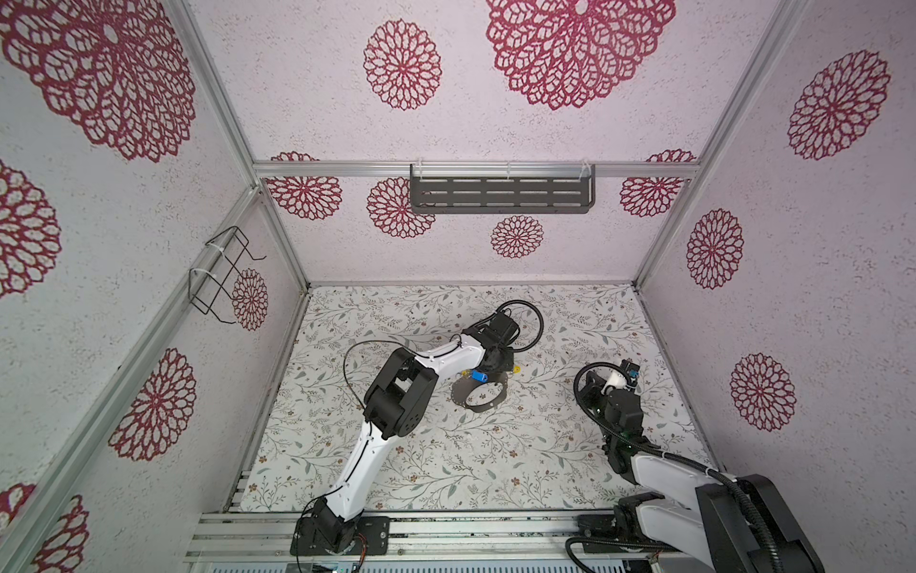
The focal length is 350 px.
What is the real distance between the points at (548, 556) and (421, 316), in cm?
71.6
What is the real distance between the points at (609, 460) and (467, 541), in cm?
34.5
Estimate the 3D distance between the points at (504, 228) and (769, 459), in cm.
87.0
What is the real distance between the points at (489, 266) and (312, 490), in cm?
84.4
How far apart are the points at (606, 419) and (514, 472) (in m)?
0.27
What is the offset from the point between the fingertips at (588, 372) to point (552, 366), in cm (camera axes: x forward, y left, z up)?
13.7, 5.5, -0.3
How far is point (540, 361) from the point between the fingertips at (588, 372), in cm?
17.2
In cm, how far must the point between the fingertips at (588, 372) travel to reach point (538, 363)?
17.2
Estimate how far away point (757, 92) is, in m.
0.79
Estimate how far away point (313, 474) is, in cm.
84.0
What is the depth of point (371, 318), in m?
1.15
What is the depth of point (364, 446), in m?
0.62
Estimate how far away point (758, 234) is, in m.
0.80
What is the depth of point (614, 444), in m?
0.70
